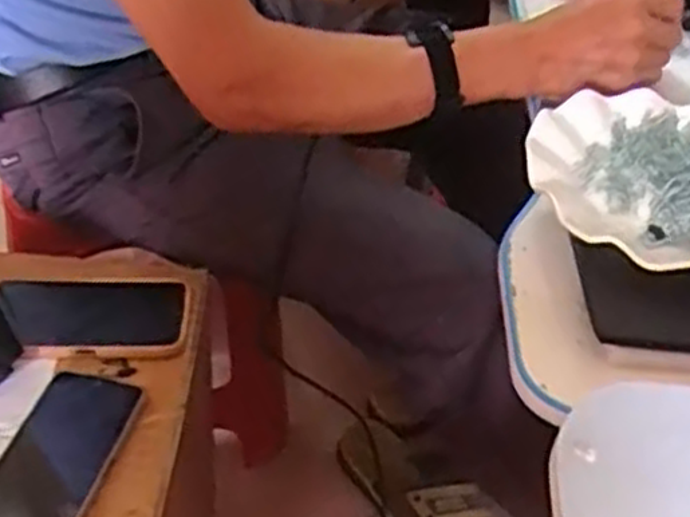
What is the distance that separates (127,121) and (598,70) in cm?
39.2

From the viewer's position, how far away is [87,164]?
2.636ft

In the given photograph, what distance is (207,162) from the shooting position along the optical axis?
2.570ft

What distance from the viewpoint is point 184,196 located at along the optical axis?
2.590 ft

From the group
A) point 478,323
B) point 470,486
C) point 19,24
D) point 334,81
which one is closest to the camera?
point 334,81

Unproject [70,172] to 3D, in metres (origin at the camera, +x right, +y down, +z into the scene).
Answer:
(-0.241, -0.076, 0.805)

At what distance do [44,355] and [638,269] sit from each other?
456 mm

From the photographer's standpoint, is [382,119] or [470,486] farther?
[470,486]

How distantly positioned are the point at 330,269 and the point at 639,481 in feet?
1.63

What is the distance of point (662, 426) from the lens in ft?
1.34

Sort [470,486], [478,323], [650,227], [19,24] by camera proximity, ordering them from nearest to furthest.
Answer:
1. [650,227]
2. [19,24]
3. [478,323]
4. [470,486]

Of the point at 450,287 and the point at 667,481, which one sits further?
the point at 450,287

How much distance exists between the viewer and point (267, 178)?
0.79m

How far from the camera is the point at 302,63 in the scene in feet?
2.14

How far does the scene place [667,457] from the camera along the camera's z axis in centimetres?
39.9

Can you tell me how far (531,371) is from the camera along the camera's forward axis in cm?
52.0

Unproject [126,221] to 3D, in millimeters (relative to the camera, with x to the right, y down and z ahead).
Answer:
(-191, -32, 804)

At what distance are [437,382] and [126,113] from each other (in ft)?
1.20

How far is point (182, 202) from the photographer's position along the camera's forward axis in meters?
0.79

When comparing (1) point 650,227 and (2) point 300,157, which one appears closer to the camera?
(1) point 650,227

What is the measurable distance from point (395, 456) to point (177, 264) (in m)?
0.52

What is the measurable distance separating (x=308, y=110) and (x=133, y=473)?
29.2 centimetres

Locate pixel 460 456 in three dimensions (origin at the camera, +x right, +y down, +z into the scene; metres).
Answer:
(0.156, 0.267, 1.237)
